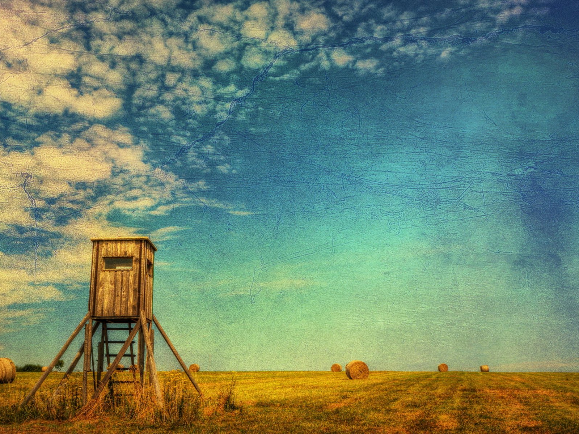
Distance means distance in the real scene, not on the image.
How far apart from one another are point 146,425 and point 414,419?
723 cm

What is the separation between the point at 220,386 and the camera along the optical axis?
23.4 meters

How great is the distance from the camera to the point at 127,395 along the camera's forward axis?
47.8 ft

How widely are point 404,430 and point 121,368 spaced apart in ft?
30.1

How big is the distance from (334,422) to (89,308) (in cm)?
845

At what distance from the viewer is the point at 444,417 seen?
13.5 m

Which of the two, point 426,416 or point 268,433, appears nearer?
point 268,433

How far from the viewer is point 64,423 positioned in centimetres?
1275

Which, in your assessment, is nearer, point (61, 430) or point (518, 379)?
point (61, 430)

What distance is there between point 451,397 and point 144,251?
42.1ft

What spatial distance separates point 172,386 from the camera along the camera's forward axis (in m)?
14.0

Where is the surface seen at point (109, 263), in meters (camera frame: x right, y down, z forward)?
(-6.00, 1.55, 15.62)

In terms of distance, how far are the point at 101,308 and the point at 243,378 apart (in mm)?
19476

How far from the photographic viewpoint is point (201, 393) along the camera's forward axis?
15.3 metres

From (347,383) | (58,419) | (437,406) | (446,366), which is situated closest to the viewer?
(58,419)

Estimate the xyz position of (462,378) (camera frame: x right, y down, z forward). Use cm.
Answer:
(1116, 1045, 3090)

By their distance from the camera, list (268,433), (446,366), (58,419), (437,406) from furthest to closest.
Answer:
(446,366)
(437,406)
(58,419)
(268,433)

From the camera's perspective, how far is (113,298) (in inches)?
599

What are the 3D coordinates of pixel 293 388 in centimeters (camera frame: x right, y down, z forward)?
(17, 814, 2246)

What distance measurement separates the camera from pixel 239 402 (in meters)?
16.3

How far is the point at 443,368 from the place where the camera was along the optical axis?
1789 inches

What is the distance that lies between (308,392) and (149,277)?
351 inches

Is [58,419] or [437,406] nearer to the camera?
[58,419]
